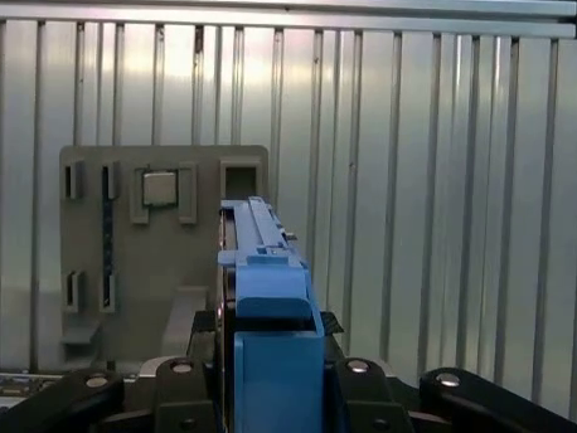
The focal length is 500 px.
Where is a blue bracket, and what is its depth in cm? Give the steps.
Position in the image: (279, 355)
Edge pixels: (236, 321), (319, 313)
Size in pixels = √((319 - 236)² + (321 - 313)²) = 83 px
Actual size ≈ 2.1 cm
Distance from the camera = focal length × actual size / size in pixels = 500 × 2.1 / 83 = 12.7 cm
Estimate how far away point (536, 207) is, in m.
0.505
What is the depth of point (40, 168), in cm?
50.4
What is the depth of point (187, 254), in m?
0.497
